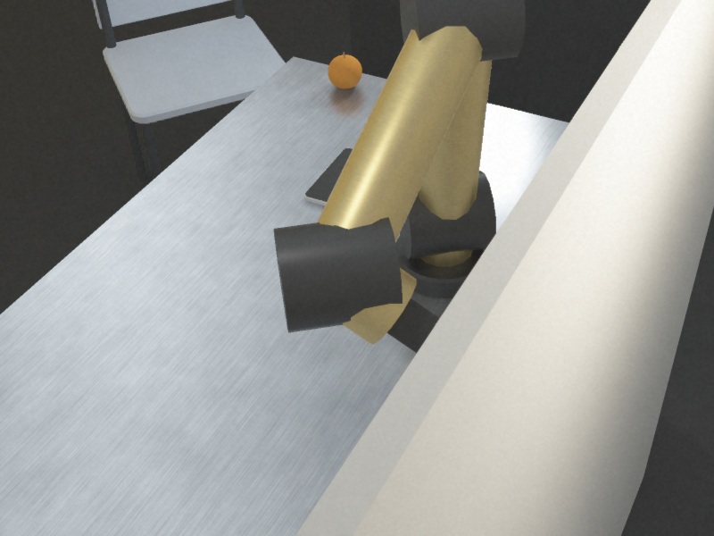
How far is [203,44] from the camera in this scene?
2666mm

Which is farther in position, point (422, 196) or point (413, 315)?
point (422, 196)

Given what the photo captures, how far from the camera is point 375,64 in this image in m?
2.039

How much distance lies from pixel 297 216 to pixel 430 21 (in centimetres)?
52.1

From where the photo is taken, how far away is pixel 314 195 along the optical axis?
4.834 ft

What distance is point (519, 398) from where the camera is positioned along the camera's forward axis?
59.3 centimetres

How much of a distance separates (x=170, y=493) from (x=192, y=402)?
0.440ft

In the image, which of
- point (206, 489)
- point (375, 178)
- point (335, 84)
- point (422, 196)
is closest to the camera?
point (375, 178)

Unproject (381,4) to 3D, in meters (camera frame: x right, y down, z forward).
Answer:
(0.050, -0.535, 1.937)

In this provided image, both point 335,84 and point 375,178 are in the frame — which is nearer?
point 375,178

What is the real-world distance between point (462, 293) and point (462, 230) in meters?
0.778

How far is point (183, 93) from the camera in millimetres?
2474

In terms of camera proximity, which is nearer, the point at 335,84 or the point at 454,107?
the point at 454,107

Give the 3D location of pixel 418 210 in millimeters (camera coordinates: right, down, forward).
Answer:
(79, -74, 1232)

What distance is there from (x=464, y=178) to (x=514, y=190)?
31.0cm

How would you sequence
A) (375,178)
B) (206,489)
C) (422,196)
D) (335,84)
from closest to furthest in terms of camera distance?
(375,178)
(206,489)
(422,196)
(335,84)

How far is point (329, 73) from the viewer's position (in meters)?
1.695

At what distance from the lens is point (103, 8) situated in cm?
259.3

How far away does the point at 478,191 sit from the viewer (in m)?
1.245

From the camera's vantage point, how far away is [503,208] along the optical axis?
1.442m

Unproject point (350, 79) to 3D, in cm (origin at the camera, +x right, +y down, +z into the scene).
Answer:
(-1.2, -33.2, 168.6)

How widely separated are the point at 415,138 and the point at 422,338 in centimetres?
20.2

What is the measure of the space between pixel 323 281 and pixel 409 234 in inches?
14.07
